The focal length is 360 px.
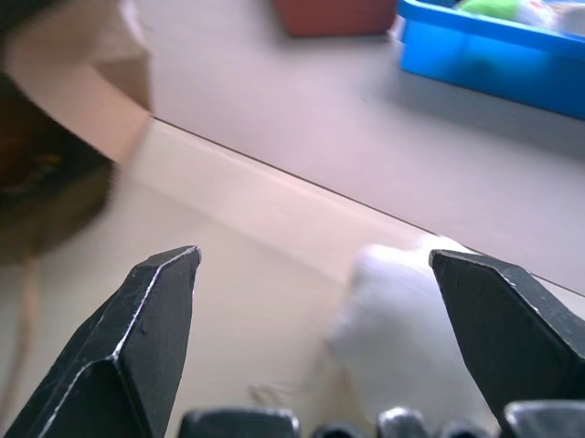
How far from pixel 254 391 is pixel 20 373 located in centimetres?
9.8

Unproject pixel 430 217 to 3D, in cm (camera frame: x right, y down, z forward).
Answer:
(8.4, -0.1, 21.4)

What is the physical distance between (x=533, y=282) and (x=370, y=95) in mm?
254

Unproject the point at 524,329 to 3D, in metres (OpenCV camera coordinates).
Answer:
(0.043, 0.020, 0.066)

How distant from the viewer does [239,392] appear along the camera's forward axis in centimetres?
14.7

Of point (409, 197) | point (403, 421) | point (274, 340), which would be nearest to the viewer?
point (403, 421)

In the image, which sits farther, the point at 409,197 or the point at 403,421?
the point at 409,197

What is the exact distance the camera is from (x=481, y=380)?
0.256ft

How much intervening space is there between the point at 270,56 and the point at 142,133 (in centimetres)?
14.6

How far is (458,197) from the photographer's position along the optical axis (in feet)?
0.745

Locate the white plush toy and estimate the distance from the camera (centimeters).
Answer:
(403,301), 11.8 centimeters

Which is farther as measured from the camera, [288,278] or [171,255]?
[288,278]

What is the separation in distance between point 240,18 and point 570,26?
284 mm

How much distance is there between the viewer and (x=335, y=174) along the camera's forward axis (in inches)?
9.15

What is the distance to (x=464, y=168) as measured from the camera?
245 millimetres

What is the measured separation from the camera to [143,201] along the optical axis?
0.209 meters

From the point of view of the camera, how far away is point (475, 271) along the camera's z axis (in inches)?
3.24

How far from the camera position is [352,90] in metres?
0.299
